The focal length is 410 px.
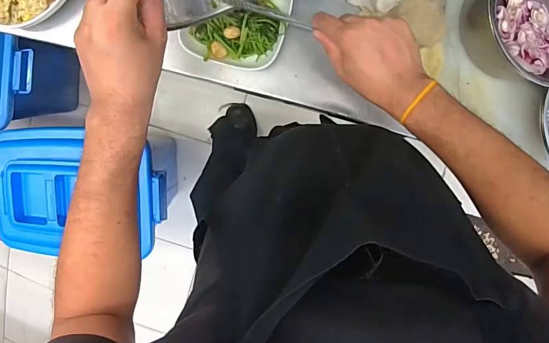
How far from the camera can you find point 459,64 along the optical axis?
1.912 ft

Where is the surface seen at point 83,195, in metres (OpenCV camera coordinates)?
(-0.181, 0.026, 0.364)

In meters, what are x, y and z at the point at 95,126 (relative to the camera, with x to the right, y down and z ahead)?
(-0.167, -0.041, 0.358)

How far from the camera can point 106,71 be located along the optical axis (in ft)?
1.081

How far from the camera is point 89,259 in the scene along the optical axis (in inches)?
14.27

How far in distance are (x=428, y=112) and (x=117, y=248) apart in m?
0.341

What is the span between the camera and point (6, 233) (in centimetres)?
88.9

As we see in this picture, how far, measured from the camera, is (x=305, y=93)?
2.013ft

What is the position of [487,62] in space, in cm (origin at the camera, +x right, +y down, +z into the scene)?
(34.8, -16.9, 58.5)

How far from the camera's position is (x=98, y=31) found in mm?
309

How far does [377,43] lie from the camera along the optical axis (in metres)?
0.405

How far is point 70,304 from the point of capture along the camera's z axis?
1.192 ft

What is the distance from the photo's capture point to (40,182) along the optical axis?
0.898m
